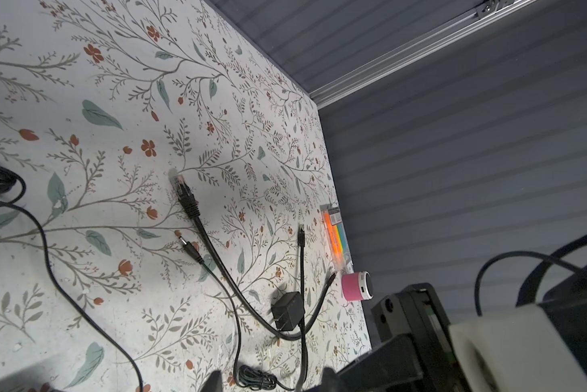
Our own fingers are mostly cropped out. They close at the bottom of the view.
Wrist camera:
How far should you strafe to line up with the black power adapter at <287, 312>, in metres? right 0.026
How much further along its pointing direction must the tool tip go to reach the level of the black power adapter at <287, 312>, in metres? Number only. 0.222
